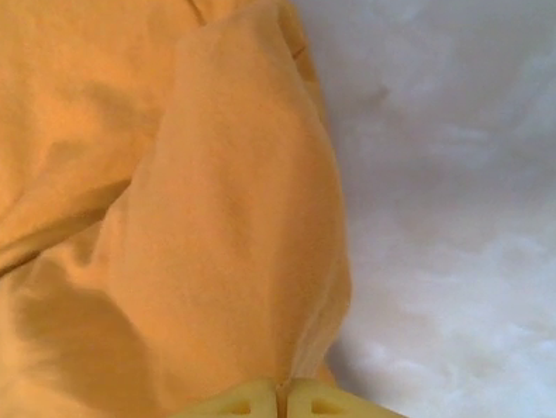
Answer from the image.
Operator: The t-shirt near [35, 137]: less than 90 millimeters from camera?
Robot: no
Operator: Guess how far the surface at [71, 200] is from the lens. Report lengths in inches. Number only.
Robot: 7.9
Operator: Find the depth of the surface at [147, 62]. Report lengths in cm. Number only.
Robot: 20.0
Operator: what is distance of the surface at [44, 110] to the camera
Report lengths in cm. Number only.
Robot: 20.4
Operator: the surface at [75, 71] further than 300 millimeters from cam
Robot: no
